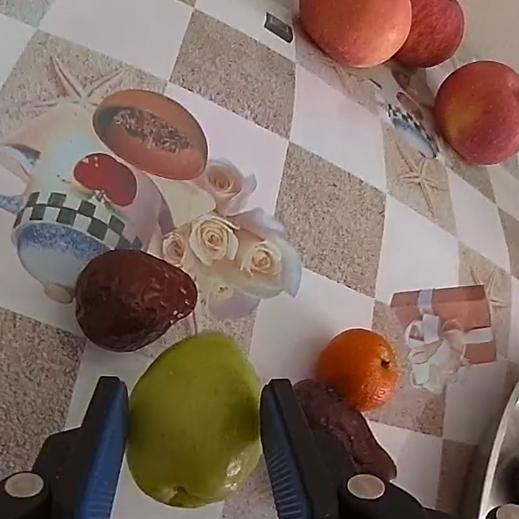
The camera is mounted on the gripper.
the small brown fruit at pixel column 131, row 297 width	3.7 centimetres
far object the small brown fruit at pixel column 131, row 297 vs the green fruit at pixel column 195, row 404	the small brown fruit
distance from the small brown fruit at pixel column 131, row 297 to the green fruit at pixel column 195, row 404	5.0 centimetres
